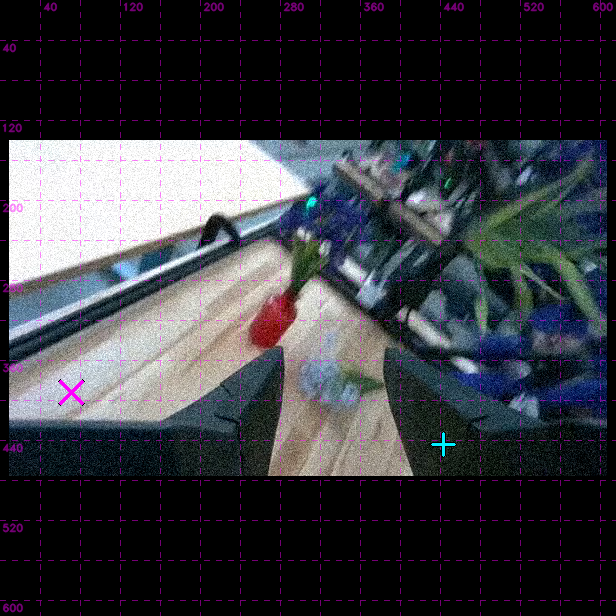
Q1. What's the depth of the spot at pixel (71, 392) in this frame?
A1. 36.2cm

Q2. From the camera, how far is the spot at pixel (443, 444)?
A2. 6.9cm

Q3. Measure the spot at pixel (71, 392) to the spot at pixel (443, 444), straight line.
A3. 43.9cm

